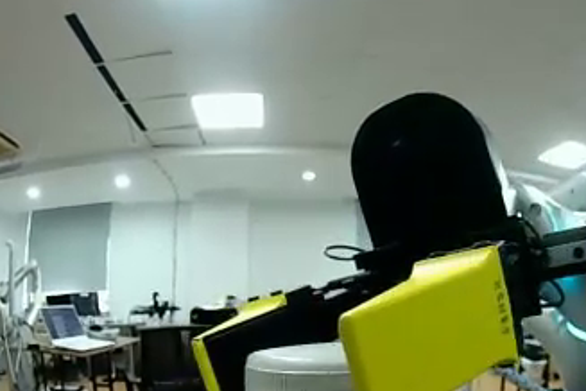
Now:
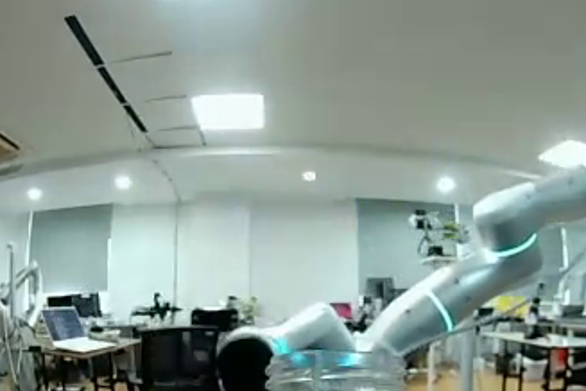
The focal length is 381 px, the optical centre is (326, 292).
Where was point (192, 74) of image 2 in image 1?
[192, 73]
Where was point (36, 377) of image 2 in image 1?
[35, 376]
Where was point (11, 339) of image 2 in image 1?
[10, 338]
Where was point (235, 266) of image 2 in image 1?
[234, 265]
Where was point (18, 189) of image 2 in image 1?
[17, 187]
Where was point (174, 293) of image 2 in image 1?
[173, 292]
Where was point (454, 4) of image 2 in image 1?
[454, 4]
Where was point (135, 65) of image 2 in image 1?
[134, 64]
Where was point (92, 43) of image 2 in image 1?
[92, 42]
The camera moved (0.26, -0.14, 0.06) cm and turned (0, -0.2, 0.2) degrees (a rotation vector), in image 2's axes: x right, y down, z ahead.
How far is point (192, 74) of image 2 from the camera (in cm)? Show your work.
In image 1: (192, 73)
Lens distortion: too large to triangulate
Depth: about 197.8 cm
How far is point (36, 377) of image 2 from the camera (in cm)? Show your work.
In image 1: (35, 376)
Lens distortion: too large to triangulate
Depth: about 193.6 cm
